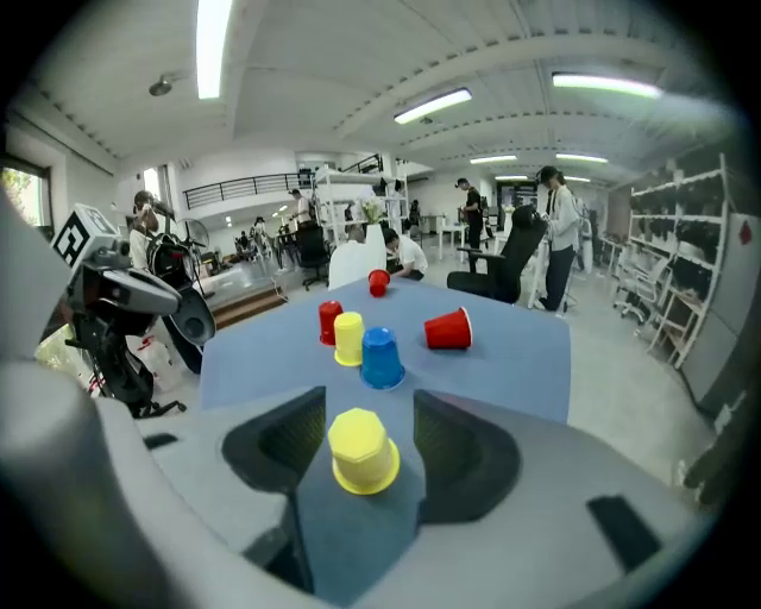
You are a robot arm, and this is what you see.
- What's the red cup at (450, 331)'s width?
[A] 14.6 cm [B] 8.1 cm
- B
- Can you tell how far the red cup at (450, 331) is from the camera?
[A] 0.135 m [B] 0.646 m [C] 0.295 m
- C
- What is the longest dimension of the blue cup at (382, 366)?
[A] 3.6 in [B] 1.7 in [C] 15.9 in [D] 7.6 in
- A
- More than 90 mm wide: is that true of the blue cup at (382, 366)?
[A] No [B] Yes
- A
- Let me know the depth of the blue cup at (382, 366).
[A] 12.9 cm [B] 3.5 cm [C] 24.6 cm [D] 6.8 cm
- C
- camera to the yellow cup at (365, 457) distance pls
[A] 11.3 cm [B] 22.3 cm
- A
